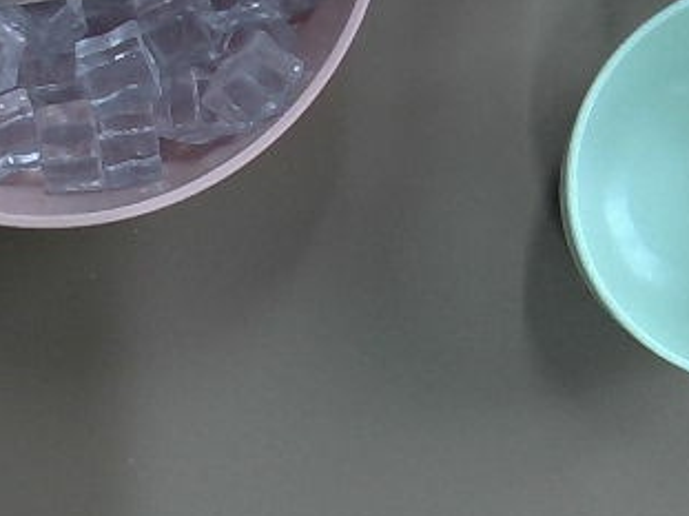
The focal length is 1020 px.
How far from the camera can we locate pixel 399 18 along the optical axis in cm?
39.8

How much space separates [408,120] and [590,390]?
123 millimetres

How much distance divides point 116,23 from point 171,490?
0.566ft

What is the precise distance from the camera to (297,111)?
298 millimetres

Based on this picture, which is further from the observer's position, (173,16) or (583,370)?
(583,370)

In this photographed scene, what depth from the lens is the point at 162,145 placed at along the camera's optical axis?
33.5 centimetres

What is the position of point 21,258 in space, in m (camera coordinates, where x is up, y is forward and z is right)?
(0.000, 0.378, -0.122)

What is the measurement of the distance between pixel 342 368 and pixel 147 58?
0.138 m

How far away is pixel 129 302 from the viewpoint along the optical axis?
382 mm

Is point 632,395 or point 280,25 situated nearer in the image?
point 280,25

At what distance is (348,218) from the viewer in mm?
392

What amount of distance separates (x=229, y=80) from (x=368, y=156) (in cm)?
8.2

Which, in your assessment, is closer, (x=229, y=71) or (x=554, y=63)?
(x=229, y=71)

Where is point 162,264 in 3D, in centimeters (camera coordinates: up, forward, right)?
(-0.2, 38.4, -6.9)

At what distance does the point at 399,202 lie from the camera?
0.395 m

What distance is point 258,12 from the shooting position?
0.330 metres

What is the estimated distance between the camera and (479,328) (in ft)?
1.298

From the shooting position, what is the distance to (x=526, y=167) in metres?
0.400

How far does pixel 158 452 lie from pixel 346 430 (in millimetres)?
72

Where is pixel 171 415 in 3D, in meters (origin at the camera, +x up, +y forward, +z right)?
(-0.060, 0.382, -0.065)

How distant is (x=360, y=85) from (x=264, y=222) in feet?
0.208
